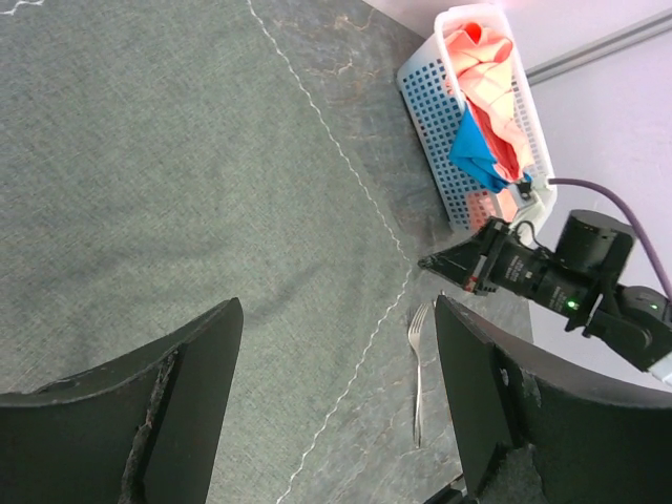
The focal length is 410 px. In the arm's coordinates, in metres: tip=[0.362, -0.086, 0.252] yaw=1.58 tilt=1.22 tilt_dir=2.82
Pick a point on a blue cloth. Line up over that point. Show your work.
Blue cloth: pixel (469, 154)
Where the gripper would land: (133, 325)
Error right in the image: about 0.353 m
Error up in the image: about 0.224 m
Image right, in the arm's axes = (cos(yaw), sin(yaw)) = (cos(1.58), sin(1.58)) = (-0.009, 1.000)
Image up, in the arm's axes = (-sin(yaw), cos(yaw)) = (-1.000, -0.009)
Move = error right * image right + error up * image up = 0.353 * (-0.009, 1.000) + 0.224 * (-1.000, -0.009) = (-0.227, 0.351) m
New position = tip + move = (0.362, -0.086) + (-0.227, 0.351) = (0.135, 0.265) m
Length of the move = sqrt((-0.227)^2 + 0.351^2) = 0.418 m
Lined up before the move (within 0.02 m)? 0.418 >= 0.02, so no
